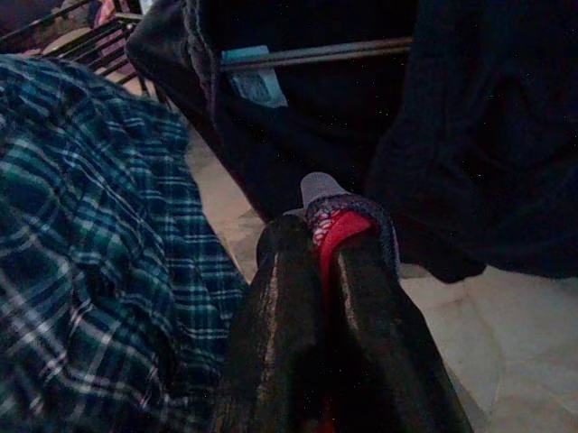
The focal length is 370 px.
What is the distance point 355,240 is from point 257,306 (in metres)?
0.025

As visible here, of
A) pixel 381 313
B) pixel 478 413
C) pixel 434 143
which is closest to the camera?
pixel 381 313

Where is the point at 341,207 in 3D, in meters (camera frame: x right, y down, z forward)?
(0.010, -0.002, 0.078)

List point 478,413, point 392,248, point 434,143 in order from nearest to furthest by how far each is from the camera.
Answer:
point 392,248 < point 434,143 < point 478,413

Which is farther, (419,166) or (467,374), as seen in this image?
(467,374)

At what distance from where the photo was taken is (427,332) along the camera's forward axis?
0.062 m

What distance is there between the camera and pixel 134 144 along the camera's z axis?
243 mm

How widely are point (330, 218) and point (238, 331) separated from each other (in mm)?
29

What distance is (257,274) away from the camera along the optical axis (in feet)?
0.230

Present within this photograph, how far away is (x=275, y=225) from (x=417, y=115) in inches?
5.37

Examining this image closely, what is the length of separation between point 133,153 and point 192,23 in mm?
89

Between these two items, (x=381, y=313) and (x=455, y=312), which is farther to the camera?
(x=455, y=312)

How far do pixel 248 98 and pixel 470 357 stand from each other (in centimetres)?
72.3

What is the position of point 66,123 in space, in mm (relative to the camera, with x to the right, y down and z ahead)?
(-125, -51, 199)

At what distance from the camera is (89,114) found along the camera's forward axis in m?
0.215

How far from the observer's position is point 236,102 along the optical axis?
10.00 inches

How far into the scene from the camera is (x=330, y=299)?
0.226 ft

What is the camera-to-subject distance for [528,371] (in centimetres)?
70.3

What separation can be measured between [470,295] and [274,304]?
2.832 feet

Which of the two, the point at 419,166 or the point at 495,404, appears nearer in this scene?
the point at 419,166

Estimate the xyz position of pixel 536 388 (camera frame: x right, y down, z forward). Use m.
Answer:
(0.457, 0.325, 0.682)

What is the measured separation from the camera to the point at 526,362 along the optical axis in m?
0.713

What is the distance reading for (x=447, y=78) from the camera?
174 millimetres
